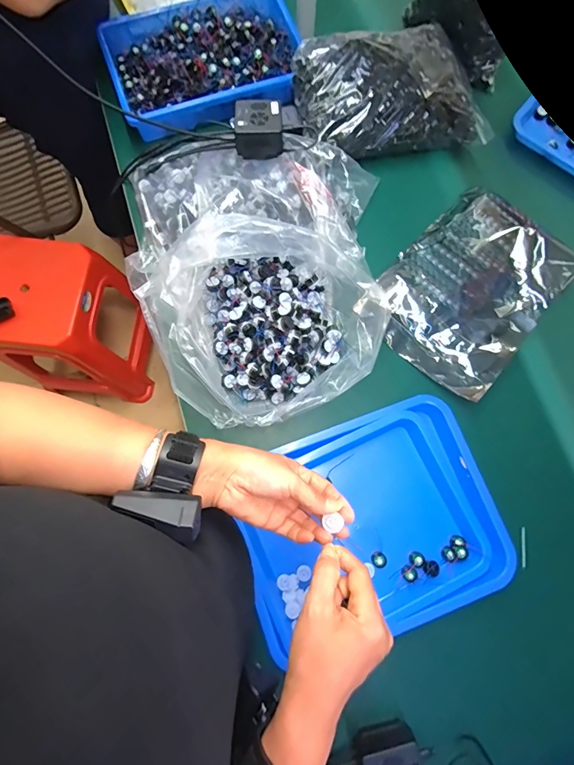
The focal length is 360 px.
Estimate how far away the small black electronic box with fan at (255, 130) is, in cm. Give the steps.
Edge pixels: (258, 99), (258, 160)
True size: about 9.9 cm
Size in the image = 160 - 99 = 61 px
Depth = focal length * true size / size in the image = 360 * 9.9 / 61 = 58.4 cm
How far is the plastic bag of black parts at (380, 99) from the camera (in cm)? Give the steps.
Edge pixels: (295, 103), (469, 81)
True size: about 33.1 cm
Size in the image = sqrt((469 - 295)^2 + (103 - 81)^2) = 175 px
Depth = focal length * true size / size in the image = 360 * 33.1 / 175 = 68.1 cm
